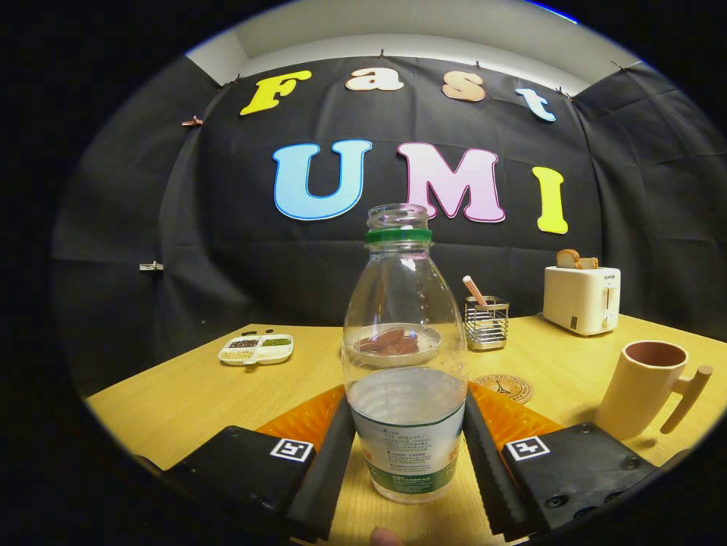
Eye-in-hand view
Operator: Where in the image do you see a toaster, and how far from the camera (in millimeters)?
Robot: 583,297, 368 millimetres
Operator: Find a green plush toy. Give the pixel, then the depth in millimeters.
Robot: I can't tell, because I don't see any green plush toy.
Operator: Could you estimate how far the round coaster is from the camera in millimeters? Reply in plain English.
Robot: That's 242 millimetres.
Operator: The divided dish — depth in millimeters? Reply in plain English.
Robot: 425 millimetres.
